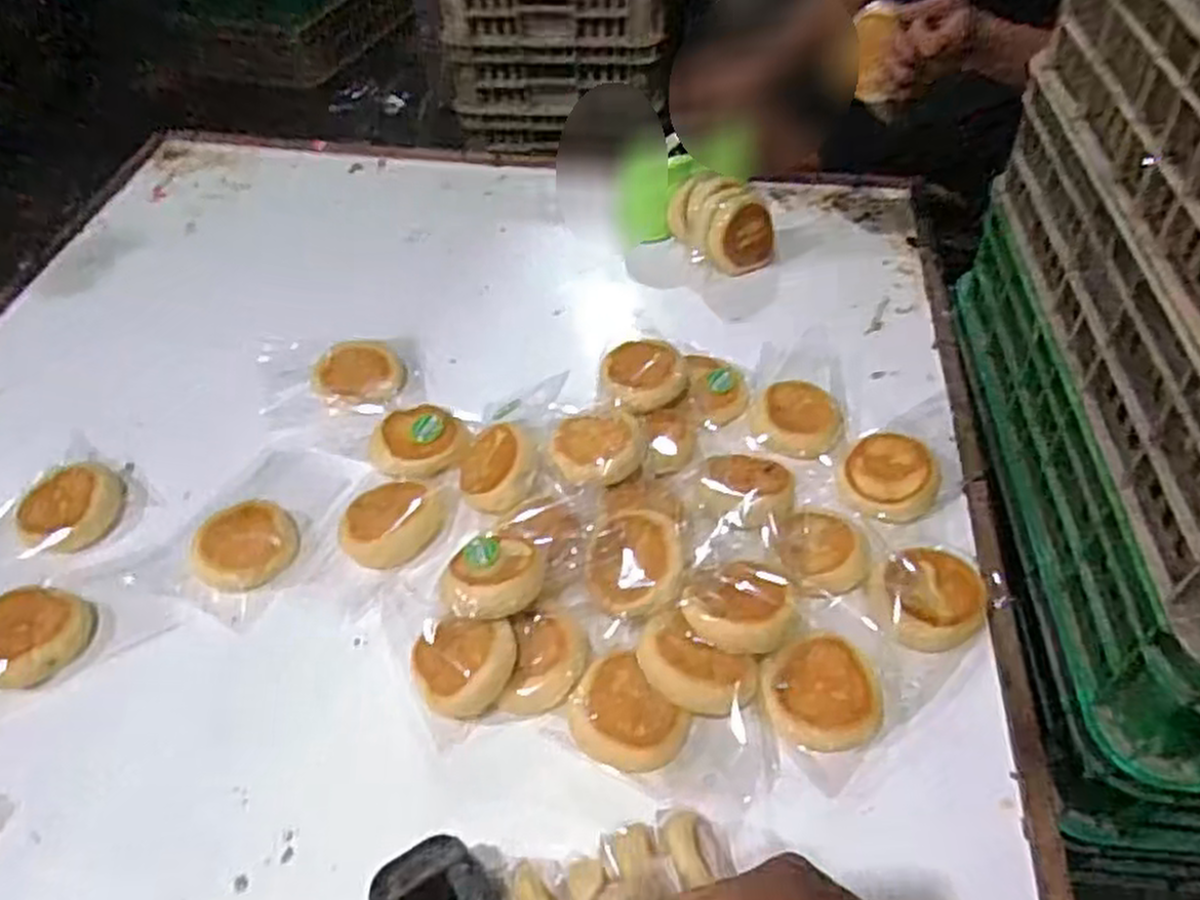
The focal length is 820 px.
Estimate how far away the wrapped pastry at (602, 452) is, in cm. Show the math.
Endpoints: (547, 447), (646, 447)
Physical size ≈ 9.9 cm
Apparent size = 646 - 547 = 99 px
Depth = focal length * physical size / apparent size = 820 * 9.9 / 99 = 82.0 cm
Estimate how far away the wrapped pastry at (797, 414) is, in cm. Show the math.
Endpoints: (751, 419), (844, 419)
Physical size ≈ 10.1 cm
Apparent size = 844 - 751 = 93 px
Depth = focal length * physical size / apparent size = 820 * 10.1 / 93 = 89.1 cm
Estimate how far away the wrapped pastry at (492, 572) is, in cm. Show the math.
Endpoints: (440, 577), (546, 577)
Physical size ≈ 9.3 cm
Apparent size = 546 - 440 = 106 px
Depth = focal length * physical size / apparent size = 820 * 9.3 / 106 = 71.9 cm
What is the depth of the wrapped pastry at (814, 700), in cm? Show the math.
Endpoints: (761, 692), (881, 692)
Physical size ≈ 10.1 cm
Apparent size = 881 - 761 = 120 px
Depth = focal length * physical size / apparent size = 820 * 10.1 / 120 = 69.0 cm
